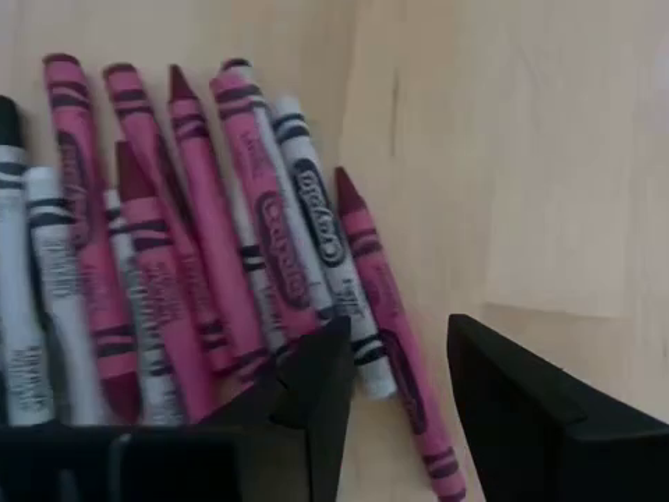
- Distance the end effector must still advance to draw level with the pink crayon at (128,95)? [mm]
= 22
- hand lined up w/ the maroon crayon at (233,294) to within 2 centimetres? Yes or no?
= No.
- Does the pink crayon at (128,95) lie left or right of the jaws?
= left
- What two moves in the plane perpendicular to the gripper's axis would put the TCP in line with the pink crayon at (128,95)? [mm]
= 69 left / 53 up
